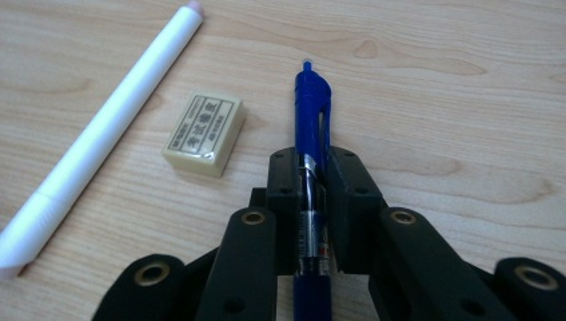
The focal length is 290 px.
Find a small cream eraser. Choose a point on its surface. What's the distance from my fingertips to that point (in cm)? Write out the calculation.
Where the fingertips would meet: pixel (305, 177), depth ≈ 11.2 cm
Small cream eraser: pixel (204, 133), depth ≈ 11.3 cm
Ahead = object depth - fingertip depth = 11.3 - 11.2 = 0.1 cm
Right of the fingertips ≈ -3.9 cm
Down from the fingertips ≈ -1.7 cm
Straight-line distance = √(ahead² + right² + down²) = √(0.1² + (-3.9)² + (-1.7)²) = 4.3 cm
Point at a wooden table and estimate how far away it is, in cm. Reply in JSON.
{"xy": [467, 100], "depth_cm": 13.2}
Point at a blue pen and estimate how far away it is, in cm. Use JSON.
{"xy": [311, 114], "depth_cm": 10.5}
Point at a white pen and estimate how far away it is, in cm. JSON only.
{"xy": [106, 126], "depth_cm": 11.9}
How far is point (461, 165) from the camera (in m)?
0.117
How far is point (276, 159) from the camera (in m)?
0.093
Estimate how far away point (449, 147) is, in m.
0.121
